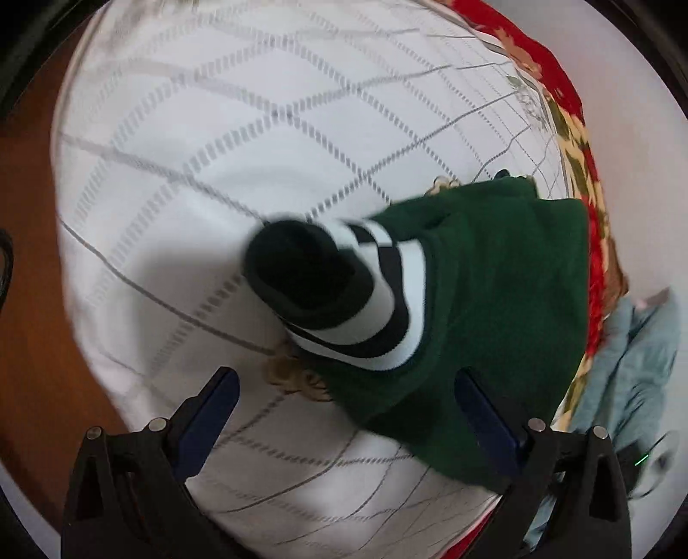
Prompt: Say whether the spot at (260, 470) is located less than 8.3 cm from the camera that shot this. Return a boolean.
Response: false

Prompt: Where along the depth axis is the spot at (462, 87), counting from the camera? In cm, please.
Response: Maybe 19.5 cm.

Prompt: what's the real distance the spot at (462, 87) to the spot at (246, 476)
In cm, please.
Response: The distance is about 37.8 cm.

